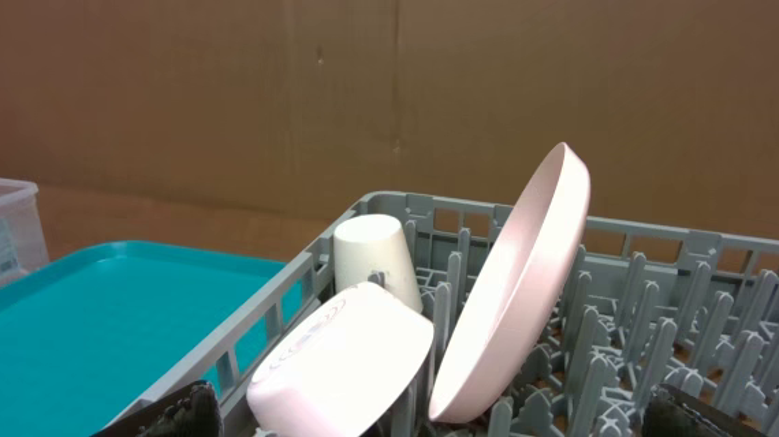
forward reach from fingertips to the pink plate seen at (522,277)	9.2 cm
the pink plate seen at (522,277) left or right of hand	right
